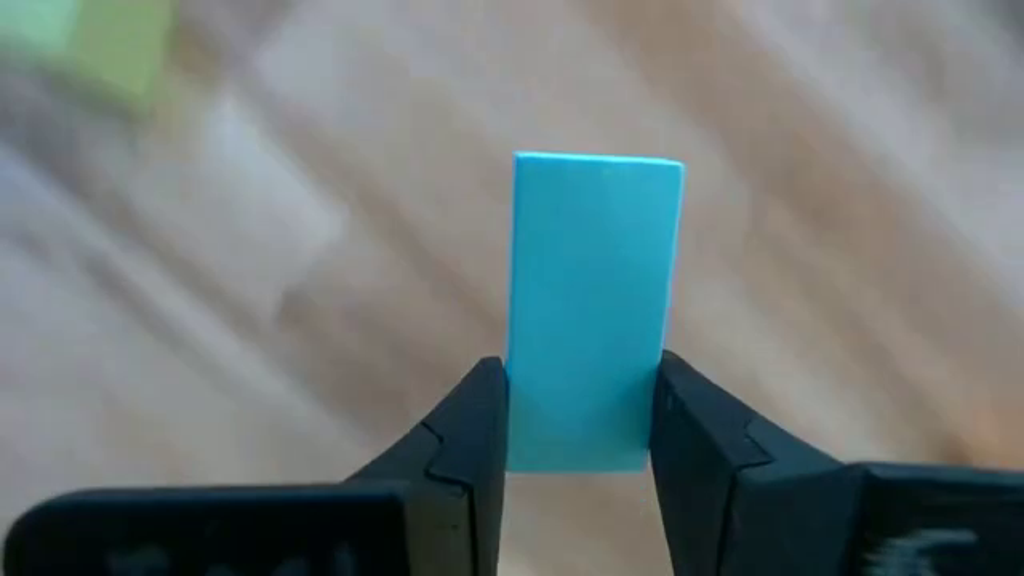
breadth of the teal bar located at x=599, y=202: 3 cm.
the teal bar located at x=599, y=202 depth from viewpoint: 9 cm.
